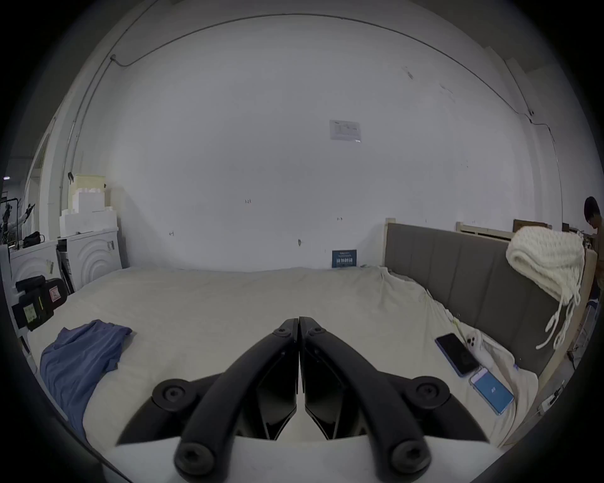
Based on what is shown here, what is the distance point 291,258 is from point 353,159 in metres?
0.812

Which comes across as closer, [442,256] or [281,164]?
[442,256]

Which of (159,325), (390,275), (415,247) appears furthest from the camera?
(390,275)

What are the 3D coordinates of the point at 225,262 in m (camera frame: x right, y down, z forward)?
(-0.544, 0.147, 1.189)

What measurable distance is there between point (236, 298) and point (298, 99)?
134.2 centimetres

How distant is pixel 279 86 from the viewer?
0.999 m

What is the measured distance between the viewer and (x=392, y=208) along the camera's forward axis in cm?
118.3

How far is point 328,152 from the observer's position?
110.6 centimetres

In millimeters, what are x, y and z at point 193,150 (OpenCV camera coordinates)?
(-799, -673, 1051)

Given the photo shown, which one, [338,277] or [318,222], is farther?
[318,222]

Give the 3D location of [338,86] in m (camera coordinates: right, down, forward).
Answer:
(0.276, -1.193, 1.014)

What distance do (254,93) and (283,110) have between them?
11.23 inches

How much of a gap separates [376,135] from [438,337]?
50.93 inches

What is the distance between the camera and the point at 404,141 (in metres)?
1.104

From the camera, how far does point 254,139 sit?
106.8 cm

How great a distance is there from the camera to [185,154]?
1.050m

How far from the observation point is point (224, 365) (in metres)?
0.356

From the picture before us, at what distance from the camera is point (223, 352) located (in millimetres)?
404

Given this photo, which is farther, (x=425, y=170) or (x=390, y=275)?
(x=425, y=170)

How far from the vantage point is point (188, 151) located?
3.436 ft

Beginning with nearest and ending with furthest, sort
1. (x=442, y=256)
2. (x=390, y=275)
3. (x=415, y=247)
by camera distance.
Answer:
(x=442, y=256) → (x=415, y=247) → (x=390, y=275)

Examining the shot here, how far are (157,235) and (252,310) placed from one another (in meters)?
1.135

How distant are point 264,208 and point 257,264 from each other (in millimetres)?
380
